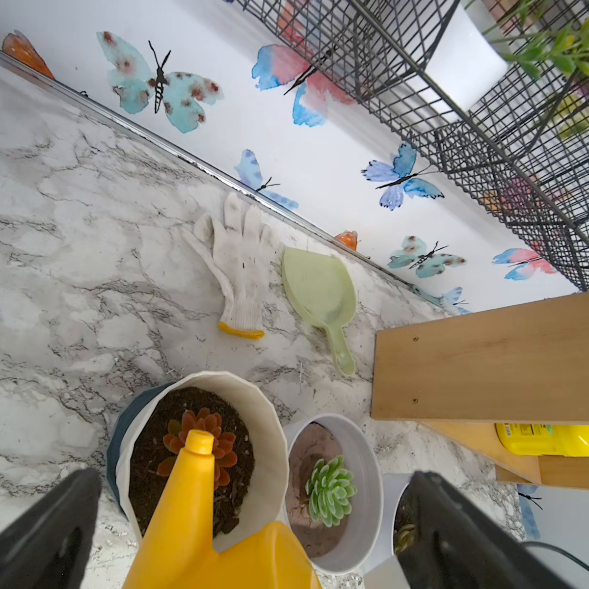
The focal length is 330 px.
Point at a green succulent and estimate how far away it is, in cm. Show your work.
Pixel: (329, 489)
Edge pixels: (308, 494), (356, 488)
Size in the image = sqrt((356 - 308)**2 + (494 - 488)**2) = 48 px
Actual size ~ 5.0 cm
Depth = focal length * actual size / size in the image = 330 * 5.0 / 48 = 34.4 cm
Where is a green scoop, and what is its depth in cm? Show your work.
Pixel: (321, 295)
Edge pixels: (301, 250), (355, 367)
Size in the image = sqrt((355 - 301)**2 + (367 - 250)**2) = 129 px
Actual size ~ 19.9 cm
Depth = focal length * actual size / size in the image = 330 * 19.9 / 129 = 50.9 cm
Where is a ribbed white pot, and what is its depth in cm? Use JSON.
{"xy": [267, 422], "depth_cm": 30.8}
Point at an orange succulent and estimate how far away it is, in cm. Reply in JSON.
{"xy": [174, 438], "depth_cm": 27.4}
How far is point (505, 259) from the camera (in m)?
0.65
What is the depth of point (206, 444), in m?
0.20
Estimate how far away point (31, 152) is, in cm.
37.9
